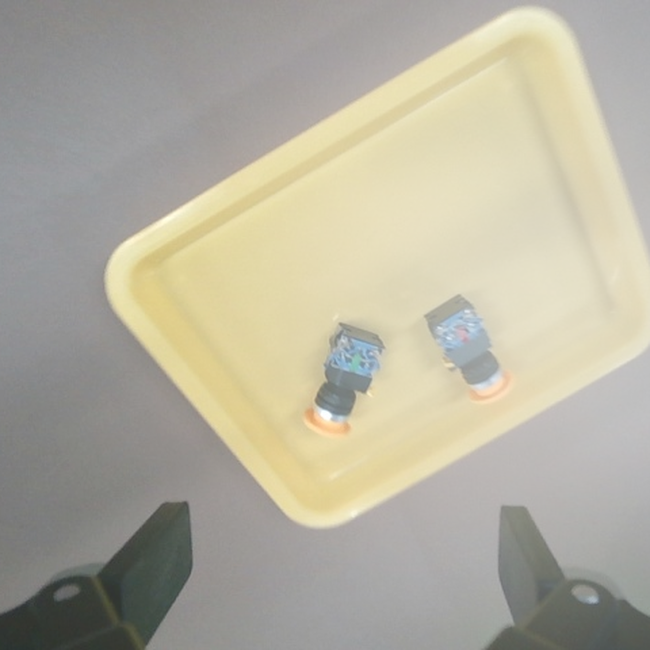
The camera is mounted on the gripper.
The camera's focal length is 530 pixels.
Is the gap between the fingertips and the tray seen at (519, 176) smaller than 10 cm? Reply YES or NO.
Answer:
NO.
